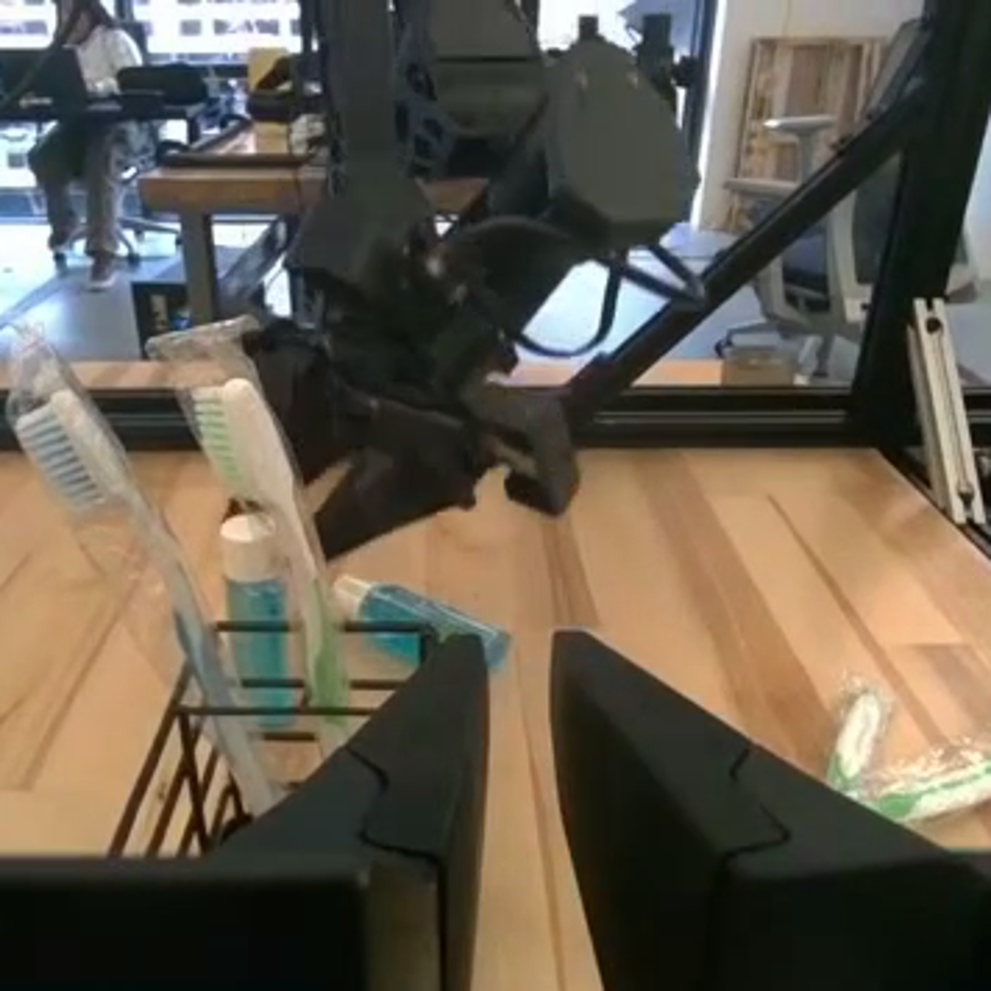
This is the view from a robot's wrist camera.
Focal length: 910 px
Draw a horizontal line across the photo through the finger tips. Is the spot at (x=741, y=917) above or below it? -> The spot at (x=741, y=917) appears below the finger tips in the photo.
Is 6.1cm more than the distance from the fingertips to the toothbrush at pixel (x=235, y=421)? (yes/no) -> no
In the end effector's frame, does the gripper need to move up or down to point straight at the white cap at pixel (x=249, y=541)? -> The gripper should go down.
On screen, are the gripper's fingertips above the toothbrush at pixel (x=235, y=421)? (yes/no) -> No.
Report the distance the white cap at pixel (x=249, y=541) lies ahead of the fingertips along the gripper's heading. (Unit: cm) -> Around 10.9cm forward.
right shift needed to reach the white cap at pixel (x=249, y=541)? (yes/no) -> no
